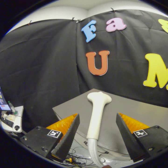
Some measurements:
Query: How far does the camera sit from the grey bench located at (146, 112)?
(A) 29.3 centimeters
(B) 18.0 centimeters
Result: (B) 18.0 centimeters
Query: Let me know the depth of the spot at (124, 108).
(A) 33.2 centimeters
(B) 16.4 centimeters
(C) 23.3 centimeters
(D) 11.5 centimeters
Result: (C) 23.3 centimeters
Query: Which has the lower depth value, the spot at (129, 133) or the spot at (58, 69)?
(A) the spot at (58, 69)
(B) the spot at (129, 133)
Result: (B) the spot at (129, 133)
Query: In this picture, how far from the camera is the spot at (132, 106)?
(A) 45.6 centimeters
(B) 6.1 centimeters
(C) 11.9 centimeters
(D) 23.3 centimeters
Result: (D) 23.3 centimeters
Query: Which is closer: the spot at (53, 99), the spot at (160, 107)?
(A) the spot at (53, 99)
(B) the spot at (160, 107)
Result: (B) the spot at (160, 107)
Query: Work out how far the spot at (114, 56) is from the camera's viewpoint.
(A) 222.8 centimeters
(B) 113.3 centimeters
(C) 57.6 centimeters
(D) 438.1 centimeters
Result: (C) 57.6 centimeters
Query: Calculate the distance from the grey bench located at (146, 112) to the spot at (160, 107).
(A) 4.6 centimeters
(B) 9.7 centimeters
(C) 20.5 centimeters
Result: (B) 9.7 centimeters
